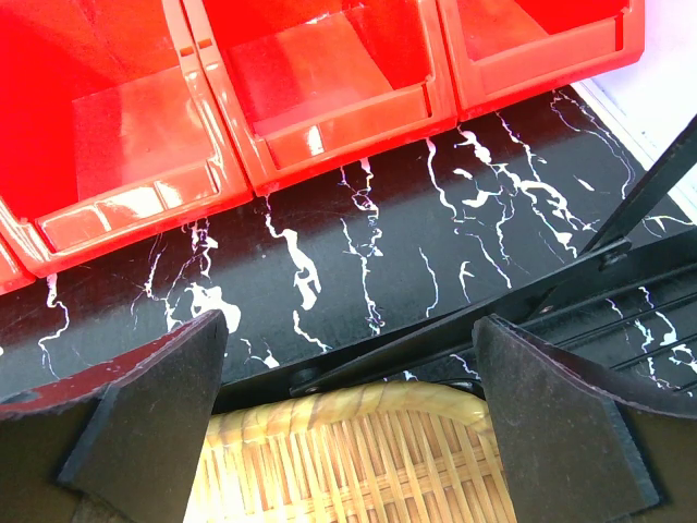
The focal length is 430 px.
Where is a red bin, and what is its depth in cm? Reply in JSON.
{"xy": [322, 84], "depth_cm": 30.4}
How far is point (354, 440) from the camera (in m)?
0.14
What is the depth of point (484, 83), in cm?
23.5
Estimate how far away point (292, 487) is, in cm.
14.2
